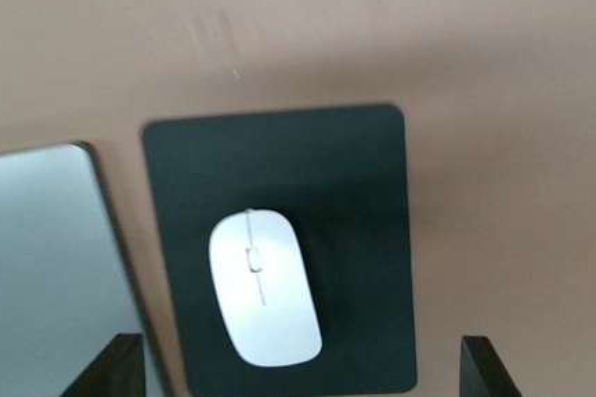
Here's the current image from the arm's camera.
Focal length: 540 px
Operator: Teleop check — nudging the hand 25 centimeters forward, would it still be short of the mouse?
Robot: no
Operator: What's the lateral misalignment of the mouse relative to the jaws?
Robot: 3.9 centimeters left to line up with the mouse.
